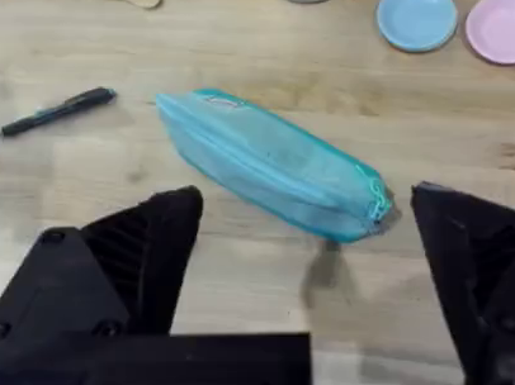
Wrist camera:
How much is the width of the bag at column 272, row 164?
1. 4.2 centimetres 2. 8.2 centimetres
2. 8.2 centimetres
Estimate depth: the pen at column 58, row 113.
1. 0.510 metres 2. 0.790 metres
1. 0.510 metres
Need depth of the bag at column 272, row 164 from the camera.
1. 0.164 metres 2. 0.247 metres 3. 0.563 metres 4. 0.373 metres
4. 0.373 metres
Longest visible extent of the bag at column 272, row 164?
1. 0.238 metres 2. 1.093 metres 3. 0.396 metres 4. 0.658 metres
1. 0.238 metres
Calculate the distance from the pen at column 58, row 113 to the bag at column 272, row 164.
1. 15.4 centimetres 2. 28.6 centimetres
2. 28.6 centimetres
